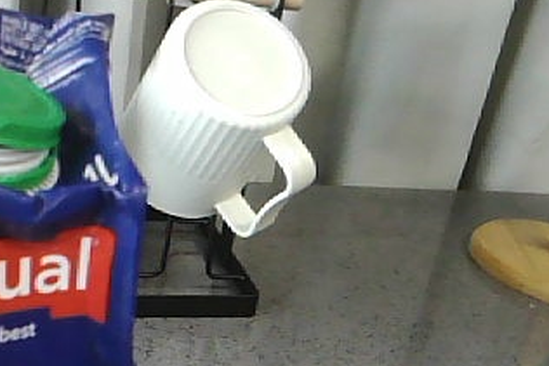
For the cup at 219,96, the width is 92mm.
